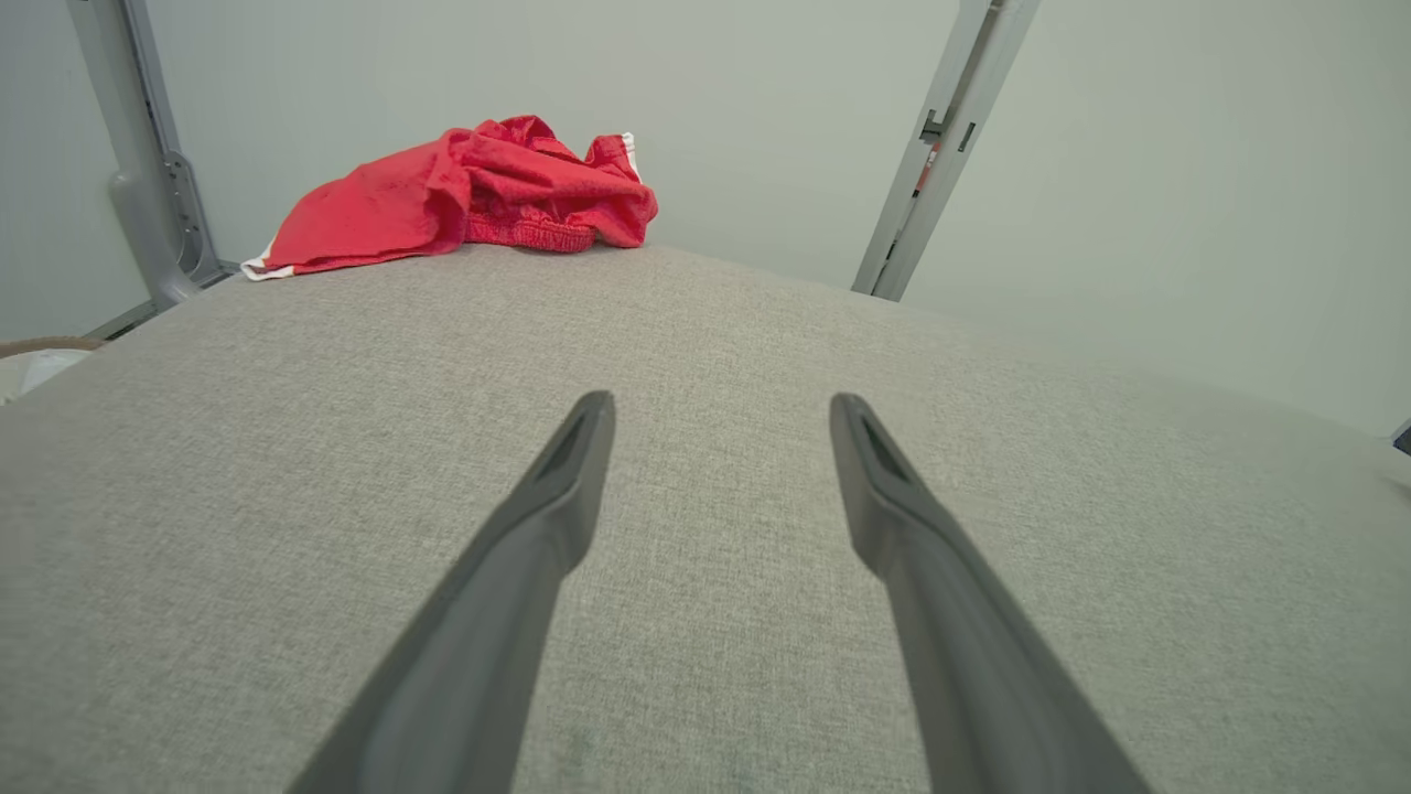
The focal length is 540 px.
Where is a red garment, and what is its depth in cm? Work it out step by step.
Location: (487, 185)
Endpoints: (441, 136), (450, 249)
Apparent span = √((450 - 441)² + (249 - 136)²) = 113 px
Real span ≈ 7.9 cm
Depth = focal length × real span / apparent span = 540 × 7.9 / 113 = 37.8 cm
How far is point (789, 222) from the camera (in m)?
0.724
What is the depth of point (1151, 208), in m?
0.683
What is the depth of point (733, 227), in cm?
73.2
